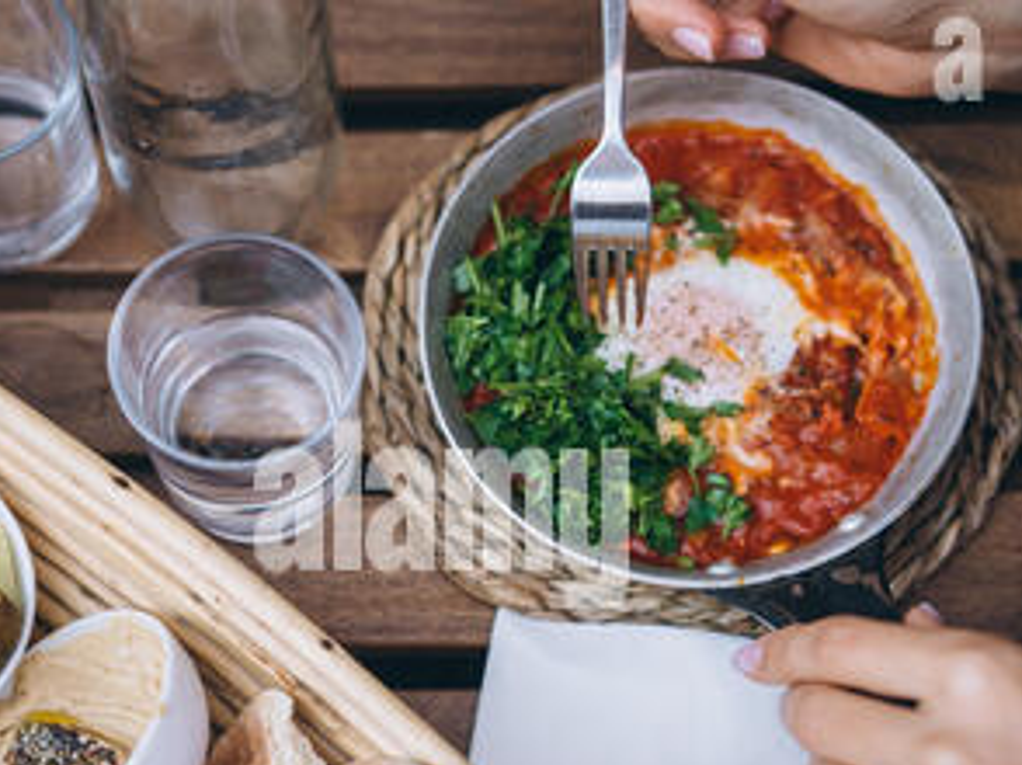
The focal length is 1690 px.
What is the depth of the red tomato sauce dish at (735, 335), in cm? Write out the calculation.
Opposite edges: (444, 344), (937, 344)
Physical size ≈ 17.8 cm
Size in the image = 937 − 444 = 493 px
Depth = focal length × physical size / size in the image = 1690 × 17.8 / 493 = 61.0 cm
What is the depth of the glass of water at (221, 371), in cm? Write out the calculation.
Opposite edges: (242, 234), (242, 545)
Physical size ≈ 11.5 cm
Size in the image = 545 − 234 = 311 px
Depth = focal length × physical size / size in the image = 1690 × 11.5 / 311 = 62.5 cm
